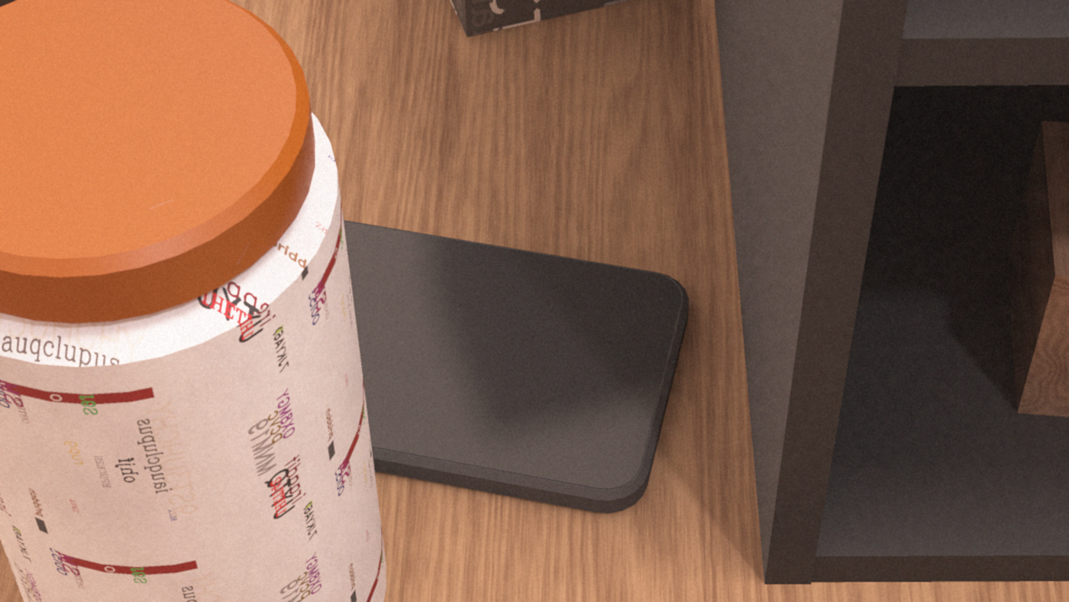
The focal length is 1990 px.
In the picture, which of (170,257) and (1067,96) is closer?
(170,257)

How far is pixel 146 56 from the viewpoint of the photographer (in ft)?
1.10

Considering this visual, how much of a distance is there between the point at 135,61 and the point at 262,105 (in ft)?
0.08

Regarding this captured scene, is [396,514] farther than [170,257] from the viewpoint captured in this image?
Yes

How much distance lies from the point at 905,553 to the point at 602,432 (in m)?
0.07

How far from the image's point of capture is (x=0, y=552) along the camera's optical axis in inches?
17.63

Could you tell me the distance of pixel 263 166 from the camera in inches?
12.51

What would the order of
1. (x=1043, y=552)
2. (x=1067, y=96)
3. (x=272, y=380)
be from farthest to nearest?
(x=1067, y=96) > (x=1043, y=552) > (x=272, y=380)

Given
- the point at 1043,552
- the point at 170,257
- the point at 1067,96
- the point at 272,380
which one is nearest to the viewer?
the point at 170,257

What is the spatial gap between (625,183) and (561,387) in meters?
0.08

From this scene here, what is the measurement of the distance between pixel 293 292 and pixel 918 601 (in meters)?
0.18

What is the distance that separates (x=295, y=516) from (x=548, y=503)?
9.7cm

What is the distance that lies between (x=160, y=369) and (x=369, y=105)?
231 millimetres

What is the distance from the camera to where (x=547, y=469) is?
0.45m

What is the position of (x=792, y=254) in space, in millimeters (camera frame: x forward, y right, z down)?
(382, 50, -9)

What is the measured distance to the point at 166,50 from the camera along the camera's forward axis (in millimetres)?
336

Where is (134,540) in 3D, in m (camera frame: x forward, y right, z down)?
(0.354, -0.071, 0.043)

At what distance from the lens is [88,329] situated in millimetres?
317

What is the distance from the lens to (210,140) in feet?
1.06

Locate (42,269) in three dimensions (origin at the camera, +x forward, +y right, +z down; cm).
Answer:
(30.6, -7.6, -0.5)

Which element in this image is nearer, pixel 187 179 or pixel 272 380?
pixel 187 179

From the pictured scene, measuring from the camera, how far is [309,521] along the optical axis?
1.223ft

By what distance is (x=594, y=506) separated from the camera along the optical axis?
17.69 inches
